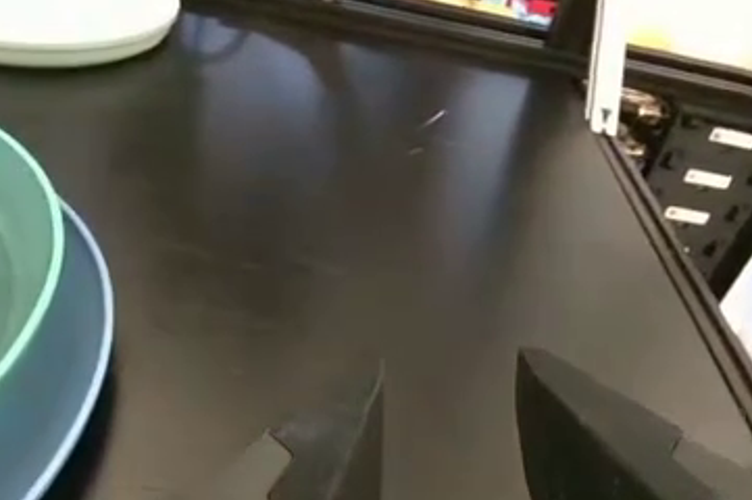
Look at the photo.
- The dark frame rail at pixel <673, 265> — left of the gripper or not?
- No.
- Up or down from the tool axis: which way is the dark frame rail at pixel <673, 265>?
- Down.
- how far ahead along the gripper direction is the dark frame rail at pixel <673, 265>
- Around 254 mm.
